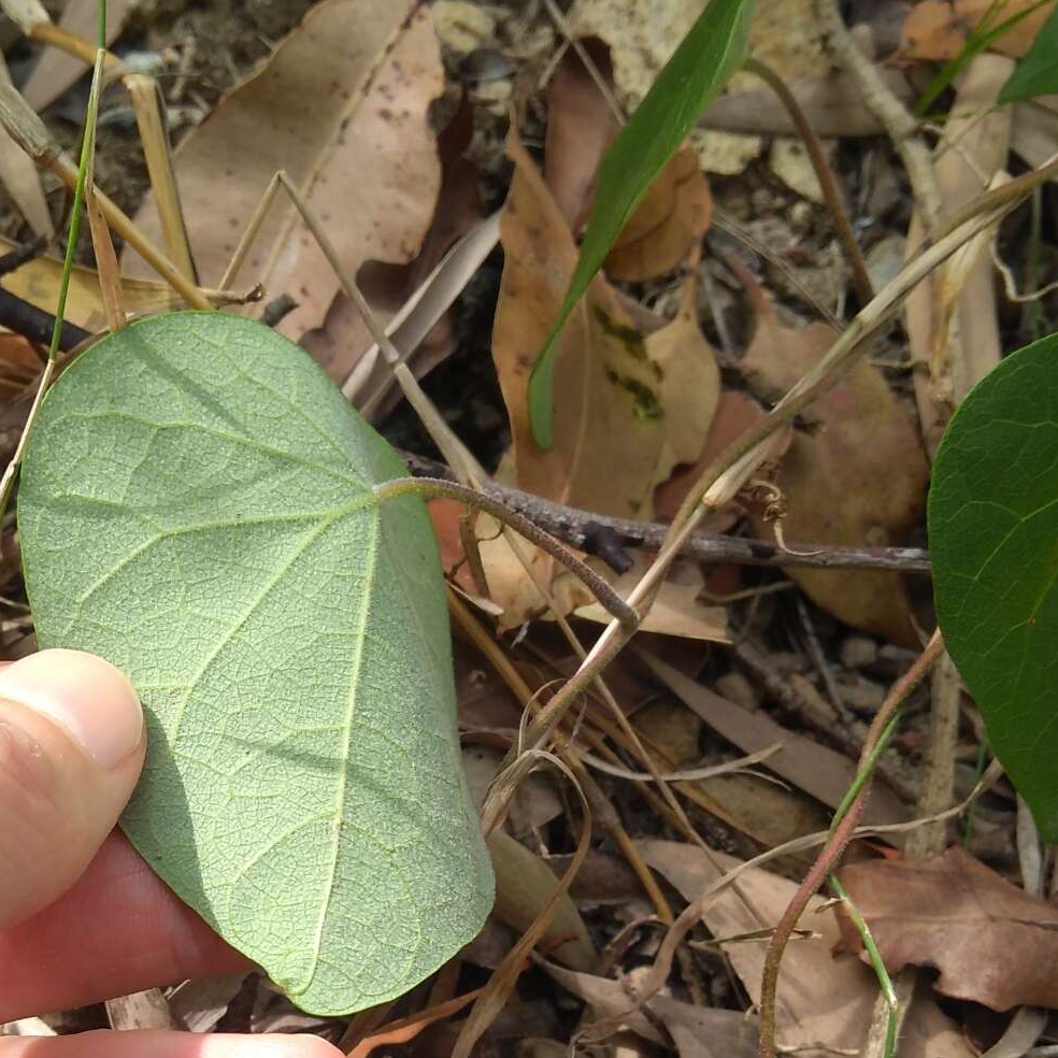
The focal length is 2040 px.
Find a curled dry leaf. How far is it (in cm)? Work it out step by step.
Pixel: (592, 394)
Edges: (514, 138), (584, 604)
Apparent span = sqrt((584 - 514)^2 + (604 - 138)^2) = 471 px
Actual span: about 8.6 cm
Distance from the camera = focal length * actual span / apparent span = 2040 * 8.6 / 471 = 37.2 cm
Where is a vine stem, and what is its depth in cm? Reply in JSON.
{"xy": [791, 406], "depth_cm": 31.8}
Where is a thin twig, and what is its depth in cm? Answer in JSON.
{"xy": [813, 886], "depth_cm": 31.3}
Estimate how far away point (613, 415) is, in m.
0.37
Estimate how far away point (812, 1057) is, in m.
0.34
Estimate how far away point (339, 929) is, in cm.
28.0
